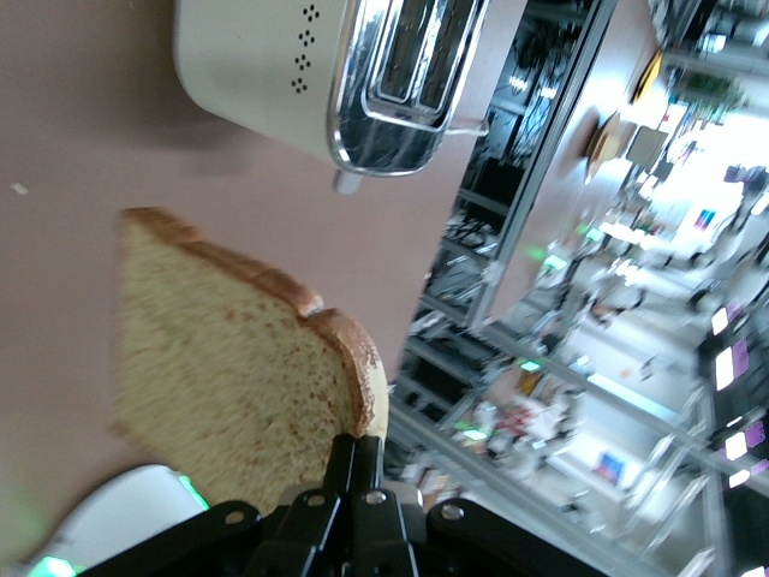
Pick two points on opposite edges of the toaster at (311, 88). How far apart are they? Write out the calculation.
True span ≈ 21.6 cm
Opposite edges: (184, 88), (462, 88)
Span in the image = 462 - 184 = 278 px
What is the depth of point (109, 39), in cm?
30.8
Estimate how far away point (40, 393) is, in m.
0.384
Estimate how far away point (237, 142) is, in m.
0.430
